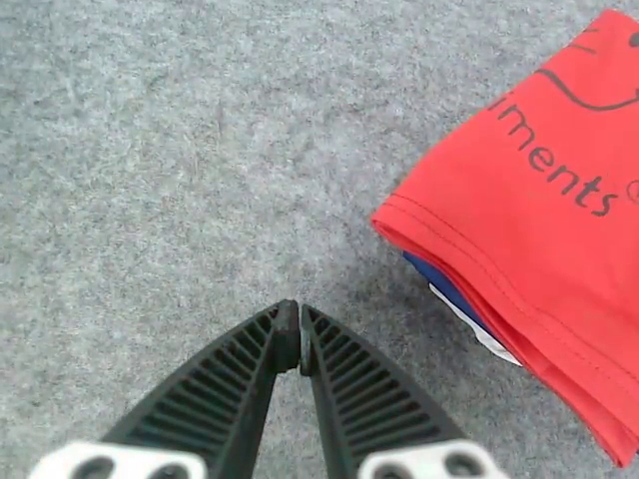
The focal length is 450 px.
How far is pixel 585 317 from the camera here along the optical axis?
174 millimetres

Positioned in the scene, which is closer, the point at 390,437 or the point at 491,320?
the point at 390,437

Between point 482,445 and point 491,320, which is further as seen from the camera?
point 482,445

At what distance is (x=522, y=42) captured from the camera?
28.9 cm

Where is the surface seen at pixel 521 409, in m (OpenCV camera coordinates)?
(0.089, 0.079, 0.209)

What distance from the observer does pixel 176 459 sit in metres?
0.074

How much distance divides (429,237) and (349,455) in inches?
4.64

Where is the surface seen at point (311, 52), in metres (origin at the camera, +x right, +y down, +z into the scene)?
(-0.010, -0.106, 0.255)

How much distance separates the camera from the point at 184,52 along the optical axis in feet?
0.783

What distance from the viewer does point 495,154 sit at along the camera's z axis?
0.681ft

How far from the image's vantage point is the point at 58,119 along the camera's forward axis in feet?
0.702

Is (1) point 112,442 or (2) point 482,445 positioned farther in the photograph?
(2) point 482,445

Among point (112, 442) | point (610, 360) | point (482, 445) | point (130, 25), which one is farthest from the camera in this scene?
point (130, 25)

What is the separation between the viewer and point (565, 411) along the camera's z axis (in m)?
0.213

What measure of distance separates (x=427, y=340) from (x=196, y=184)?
13.3 centimetres

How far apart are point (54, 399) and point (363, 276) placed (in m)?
0.138

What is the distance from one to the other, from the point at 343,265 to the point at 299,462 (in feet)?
0.285

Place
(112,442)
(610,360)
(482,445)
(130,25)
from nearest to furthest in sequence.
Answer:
(112,442), (610,360), (482,445), (130,25)

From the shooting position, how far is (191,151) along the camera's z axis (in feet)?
0.726

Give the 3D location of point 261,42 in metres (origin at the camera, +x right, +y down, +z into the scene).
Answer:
(-0.038, -0.110, 0.250)

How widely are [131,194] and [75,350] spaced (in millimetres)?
72

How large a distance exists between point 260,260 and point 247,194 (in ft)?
0.113

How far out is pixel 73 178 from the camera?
0.206m
